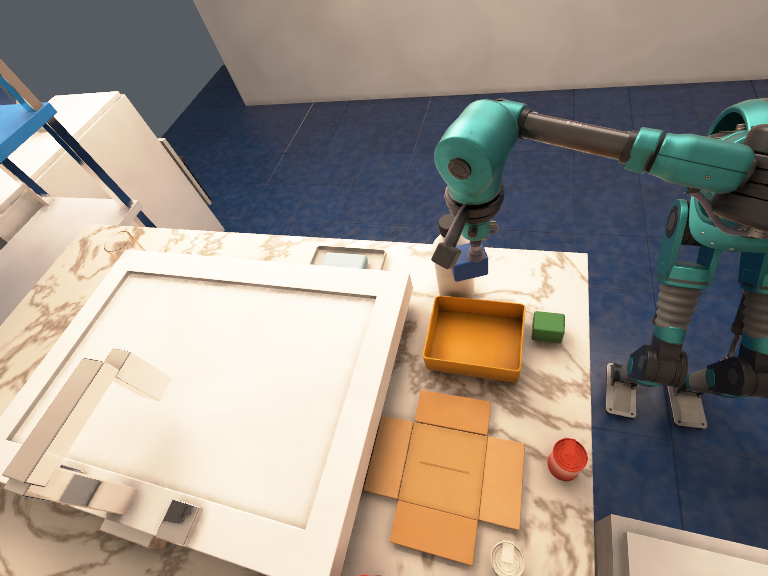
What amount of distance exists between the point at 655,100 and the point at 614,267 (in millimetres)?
1258

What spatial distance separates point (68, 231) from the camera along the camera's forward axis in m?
1.341

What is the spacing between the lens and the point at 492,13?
91.08 inches

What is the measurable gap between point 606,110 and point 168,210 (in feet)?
8.079

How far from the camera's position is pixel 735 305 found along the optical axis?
1.568m

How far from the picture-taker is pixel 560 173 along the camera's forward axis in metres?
2.152

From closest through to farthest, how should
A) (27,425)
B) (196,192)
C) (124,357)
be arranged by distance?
(124,357) → (27,425) → (196,192)

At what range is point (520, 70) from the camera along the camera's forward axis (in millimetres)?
2529

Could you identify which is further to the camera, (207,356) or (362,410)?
(207,356)

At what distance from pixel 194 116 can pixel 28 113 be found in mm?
2528

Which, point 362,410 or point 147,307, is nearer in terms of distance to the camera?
point 362,410

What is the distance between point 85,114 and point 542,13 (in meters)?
2.312

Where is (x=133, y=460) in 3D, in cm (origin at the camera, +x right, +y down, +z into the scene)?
(-40.9, 28.2, 66.9)

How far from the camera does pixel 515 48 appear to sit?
2.433 m

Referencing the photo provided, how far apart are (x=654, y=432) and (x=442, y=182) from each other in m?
1.528

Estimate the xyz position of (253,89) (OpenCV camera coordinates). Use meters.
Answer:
(-0.994, -1.512, 3.120)

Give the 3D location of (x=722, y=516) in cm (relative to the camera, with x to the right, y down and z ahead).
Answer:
(100.4, 67.8, 121.5)

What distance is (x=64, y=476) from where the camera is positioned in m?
0.519

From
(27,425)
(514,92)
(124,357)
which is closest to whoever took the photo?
(124,357)

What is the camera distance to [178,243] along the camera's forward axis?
1.076 meters

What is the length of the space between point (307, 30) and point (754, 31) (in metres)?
2.477

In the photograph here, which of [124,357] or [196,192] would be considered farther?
[196,192]

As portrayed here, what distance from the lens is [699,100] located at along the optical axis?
7.416 ft
